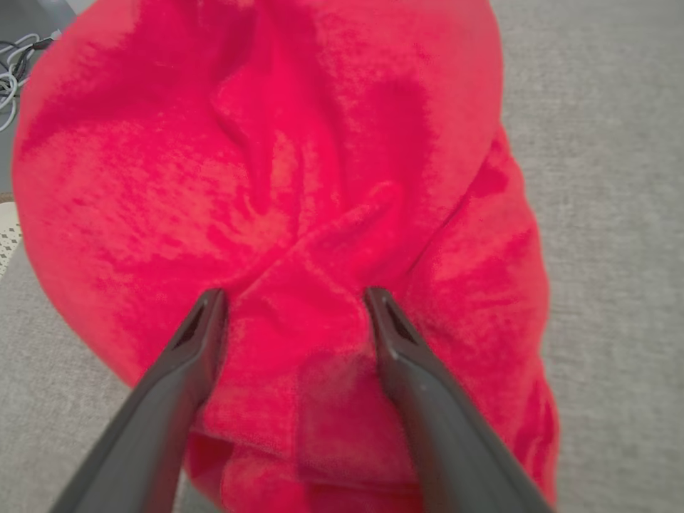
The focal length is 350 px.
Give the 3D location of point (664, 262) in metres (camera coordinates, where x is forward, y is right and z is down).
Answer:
(0.105, 0.091, 0.002)

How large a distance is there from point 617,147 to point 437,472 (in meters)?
0.12

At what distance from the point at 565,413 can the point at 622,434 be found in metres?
0.01

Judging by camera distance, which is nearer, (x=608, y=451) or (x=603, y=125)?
(x=608, y=451)

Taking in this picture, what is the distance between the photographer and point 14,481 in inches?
3.89

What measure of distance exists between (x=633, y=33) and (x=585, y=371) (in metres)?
0.14

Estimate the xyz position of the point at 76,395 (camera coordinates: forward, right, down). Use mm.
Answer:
(108, -91, 48)

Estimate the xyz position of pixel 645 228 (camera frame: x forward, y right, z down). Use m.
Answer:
(0.110, 0.089, -0.008)

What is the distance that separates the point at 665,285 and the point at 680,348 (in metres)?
0.02

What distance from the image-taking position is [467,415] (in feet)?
0.22

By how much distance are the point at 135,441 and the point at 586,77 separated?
18.3 centimetres

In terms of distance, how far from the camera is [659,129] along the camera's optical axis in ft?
0.41

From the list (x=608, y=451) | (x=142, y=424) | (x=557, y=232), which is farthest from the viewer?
(x=557, y=232)

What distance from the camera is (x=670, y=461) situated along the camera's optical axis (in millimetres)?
84

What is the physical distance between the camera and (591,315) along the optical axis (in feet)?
0.33

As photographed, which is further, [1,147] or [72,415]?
[1,147]

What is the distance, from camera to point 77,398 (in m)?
0.11

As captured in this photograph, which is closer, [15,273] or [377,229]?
[377,229]

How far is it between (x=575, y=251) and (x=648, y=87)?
79 mm

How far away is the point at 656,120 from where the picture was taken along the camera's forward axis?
0.420 ft

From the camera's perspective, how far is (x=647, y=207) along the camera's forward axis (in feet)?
0.37

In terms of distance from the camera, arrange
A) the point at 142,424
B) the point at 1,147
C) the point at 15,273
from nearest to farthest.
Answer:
the point at 142,424, the point at 15,273, the point at 1,147

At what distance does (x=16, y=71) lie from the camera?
2.573 feet
